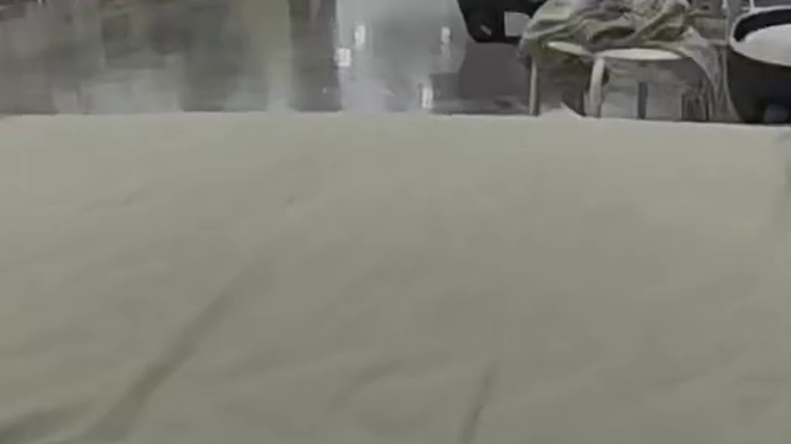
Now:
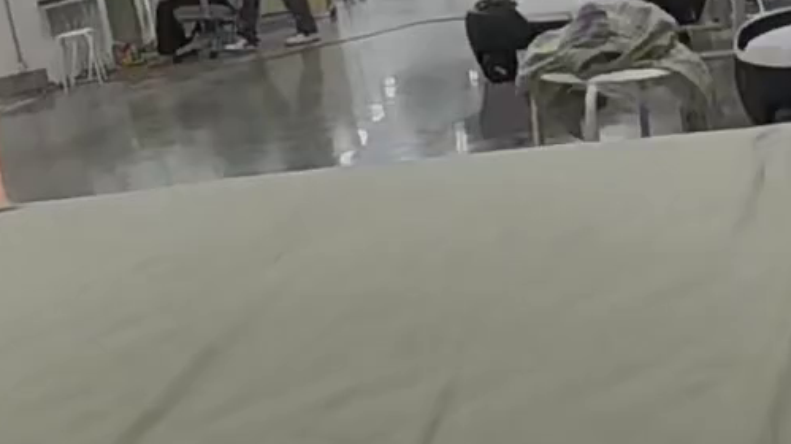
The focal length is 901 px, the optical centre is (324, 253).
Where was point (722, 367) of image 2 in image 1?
[774, 381]
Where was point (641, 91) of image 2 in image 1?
[644, 71]
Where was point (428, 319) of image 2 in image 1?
[460, 292]
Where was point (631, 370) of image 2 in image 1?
[682, 373]
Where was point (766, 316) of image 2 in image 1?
out of view
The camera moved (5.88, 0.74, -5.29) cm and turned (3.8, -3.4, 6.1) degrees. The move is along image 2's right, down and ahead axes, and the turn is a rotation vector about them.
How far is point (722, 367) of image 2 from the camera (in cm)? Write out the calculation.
Same point in image 1: (774, 381)
Lens distortion: too large to triangulate
Depth by eye ~ 52.4 cm
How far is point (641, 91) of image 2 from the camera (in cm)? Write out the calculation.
Same point in image 1: (644, 71)
Lens distortion: too large to triangulate
Depth by eye ~ 150.5 cm
